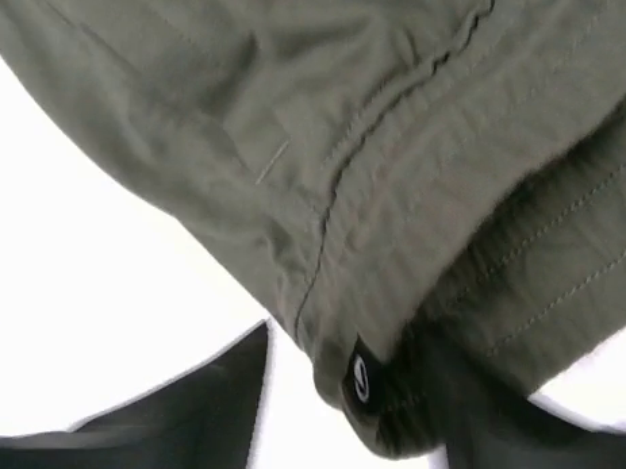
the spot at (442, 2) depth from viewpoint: 140 millimeters
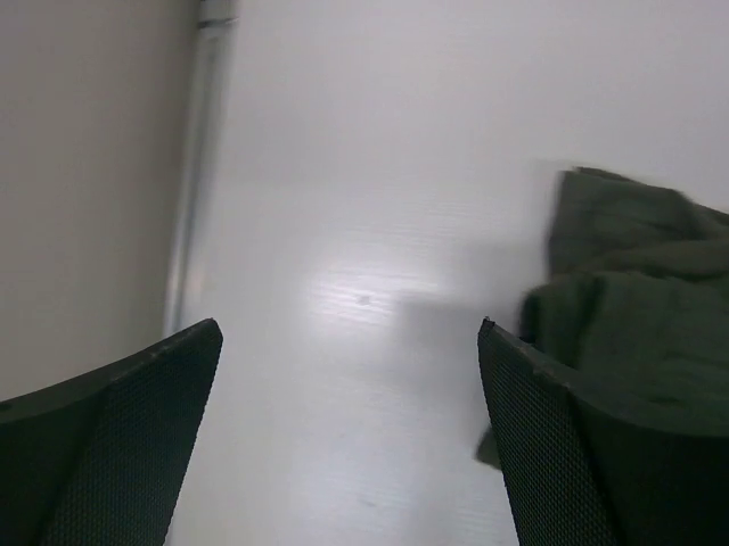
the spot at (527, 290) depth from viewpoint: 348 millimeters
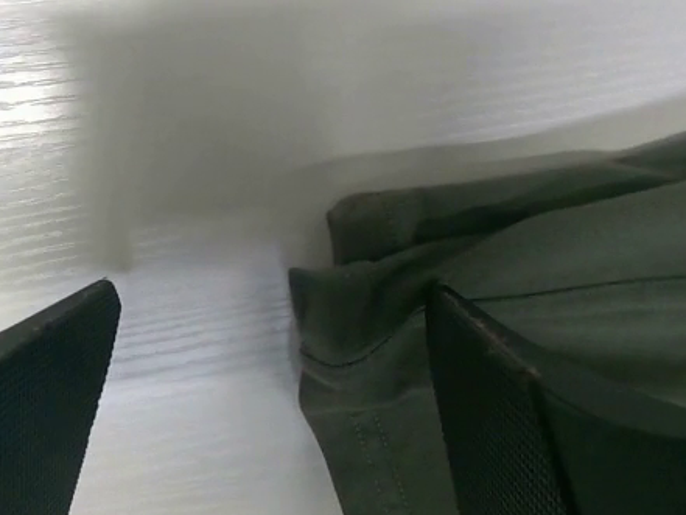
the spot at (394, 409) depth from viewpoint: 160 millimeters
